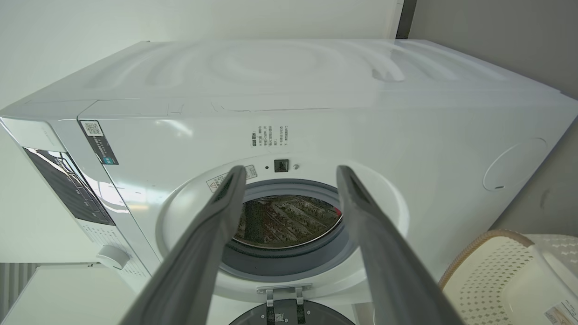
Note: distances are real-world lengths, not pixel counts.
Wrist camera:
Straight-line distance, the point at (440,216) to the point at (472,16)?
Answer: 501 millimeters.
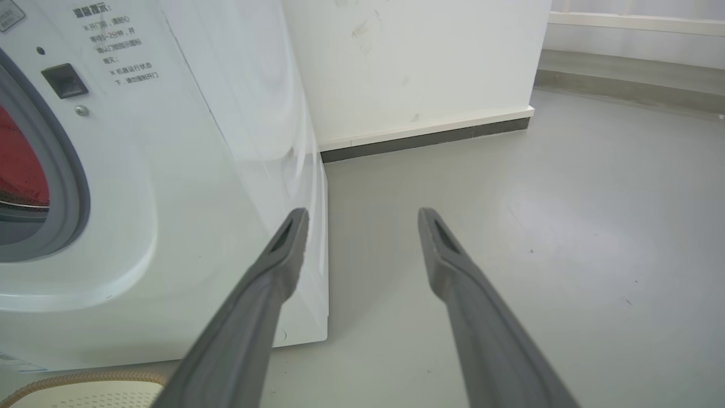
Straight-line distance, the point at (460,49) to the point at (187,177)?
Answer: 781 millimeters.
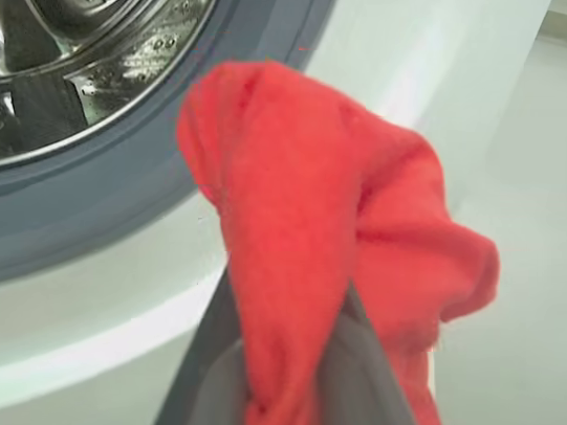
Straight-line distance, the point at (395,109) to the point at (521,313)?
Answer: 493 millimeters.
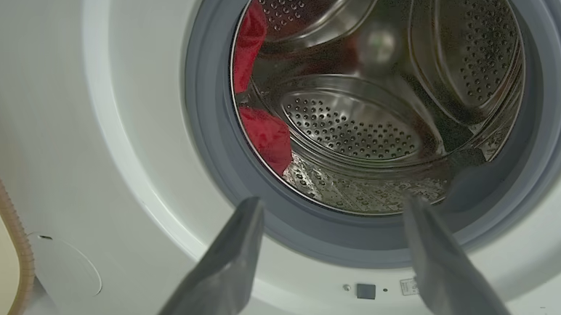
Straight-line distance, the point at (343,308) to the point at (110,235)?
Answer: 290 millimeters.
